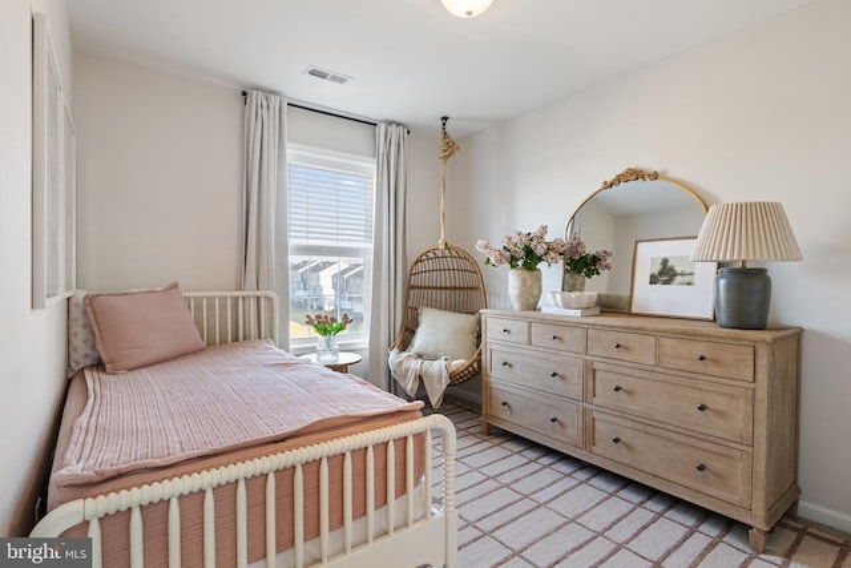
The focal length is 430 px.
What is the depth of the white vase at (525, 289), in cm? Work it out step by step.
Opposite edges: (523, 267), (523, 311)
Actual span: about 29.0 cm
Span in pixels = 311 - 267 = 44 px
Distance = focal length * actual span / span in pixels = 430 * 29.0 / 44 = 283.4 cm
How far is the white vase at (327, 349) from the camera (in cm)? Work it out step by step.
Opposite edges: (327, 335), (327, 364)
Actual span: about 20.0 cm
Span in pixels = 364 - 335 = 29 px
Distance = focal length * actual span / span in pixels = 430 * 20.0 / 29 = 296.6 cm
